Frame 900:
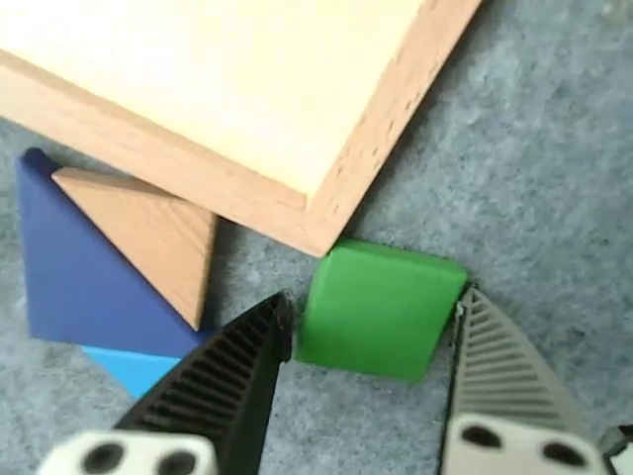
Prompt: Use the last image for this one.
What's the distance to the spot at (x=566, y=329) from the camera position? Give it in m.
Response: 0.126

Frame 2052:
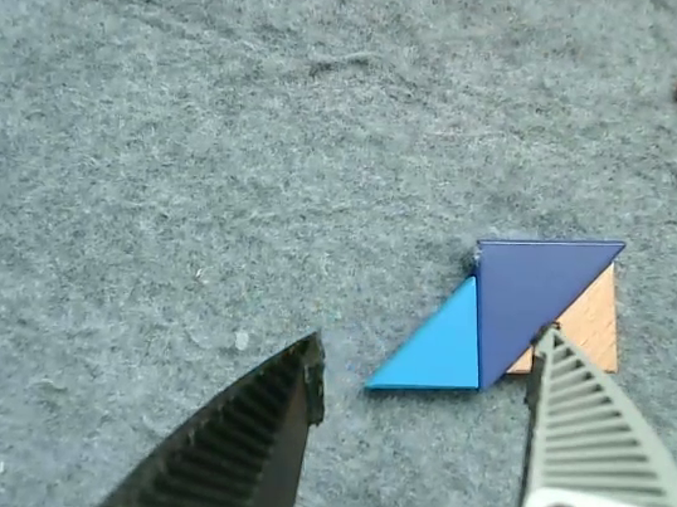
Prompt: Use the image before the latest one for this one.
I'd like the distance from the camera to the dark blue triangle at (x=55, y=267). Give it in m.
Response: 0.105

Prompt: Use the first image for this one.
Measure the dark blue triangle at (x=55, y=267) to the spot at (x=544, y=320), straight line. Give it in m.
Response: 0.127

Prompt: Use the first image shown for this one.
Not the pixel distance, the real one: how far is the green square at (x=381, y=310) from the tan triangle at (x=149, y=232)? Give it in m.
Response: 0.058

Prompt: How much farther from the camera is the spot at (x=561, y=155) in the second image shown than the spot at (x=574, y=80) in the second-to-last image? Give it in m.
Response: 0.092

